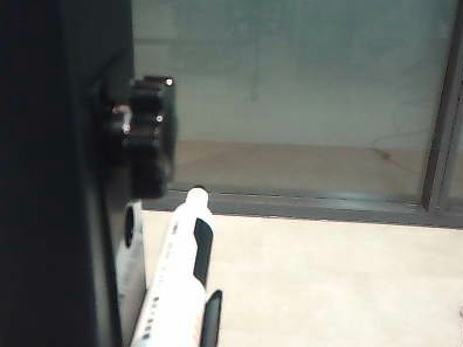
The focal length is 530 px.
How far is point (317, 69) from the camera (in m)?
1.702
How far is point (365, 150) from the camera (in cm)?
180.5
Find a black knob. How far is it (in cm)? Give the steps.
Location: (145, 123)
Edges: (142, 78), (142, 198)
Size in pixels = 198 − 78 = 120 px
True size ≈ 2.2 cm
Depth = focal length × true size ÷ size in pixels = 530 × 2.2 ÷ 120 = 9.7 cm
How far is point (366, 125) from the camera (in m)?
1.771
